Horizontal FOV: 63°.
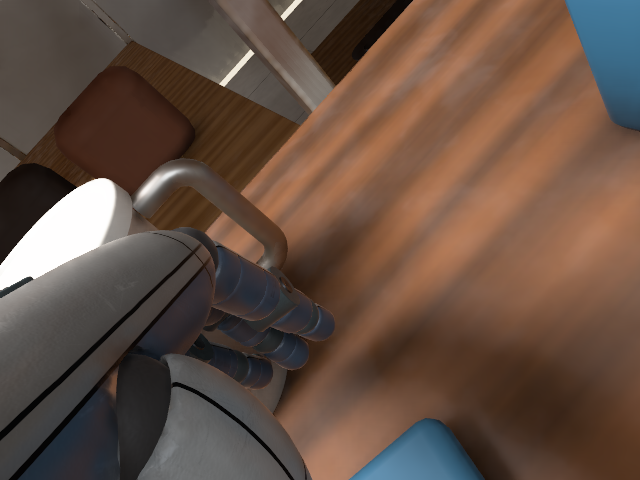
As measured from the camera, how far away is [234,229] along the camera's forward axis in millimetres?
380

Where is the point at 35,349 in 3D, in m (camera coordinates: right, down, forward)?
(-0.037, 0.014, 0.068)

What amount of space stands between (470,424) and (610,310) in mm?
65

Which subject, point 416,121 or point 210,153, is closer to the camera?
point 416,121

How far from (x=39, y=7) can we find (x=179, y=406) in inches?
120.74

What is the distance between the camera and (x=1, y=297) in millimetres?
87

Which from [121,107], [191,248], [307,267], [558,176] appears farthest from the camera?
[121,107]

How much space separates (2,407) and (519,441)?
167 mm

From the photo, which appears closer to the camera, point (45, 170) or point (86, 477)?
point (86, 477)

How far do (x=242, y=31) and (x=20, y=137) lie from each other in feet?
9.085

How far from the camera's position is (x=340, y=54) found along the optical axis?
2.172 m

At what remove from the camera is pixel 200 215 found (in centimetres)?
83.8

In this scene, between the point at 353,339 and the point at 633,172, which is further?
the point at 353,339

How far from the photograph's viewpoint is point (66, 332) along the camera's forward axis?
74 mm

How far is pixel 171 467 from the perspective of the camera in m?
0.074

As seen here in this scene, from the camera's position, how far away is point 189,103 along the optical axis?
119.5cm

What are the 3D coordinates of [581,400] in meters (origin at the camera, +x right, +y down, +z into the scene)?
(0.088, 0.054, 0.174)

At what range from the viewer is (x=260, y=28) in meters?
0.455

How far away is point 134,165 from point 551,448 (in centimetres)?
95.2

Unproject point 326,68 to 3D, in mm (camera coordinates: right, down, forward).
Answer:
(27, -719, 2179)

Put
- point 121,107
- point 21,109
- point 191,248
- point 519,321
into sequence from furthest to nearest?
point 21,109
point 121,107
point 519,321
point 191,248

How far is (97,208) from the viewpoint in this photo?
216 millimetres

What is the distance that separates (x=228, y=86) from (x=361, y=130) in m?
2.807
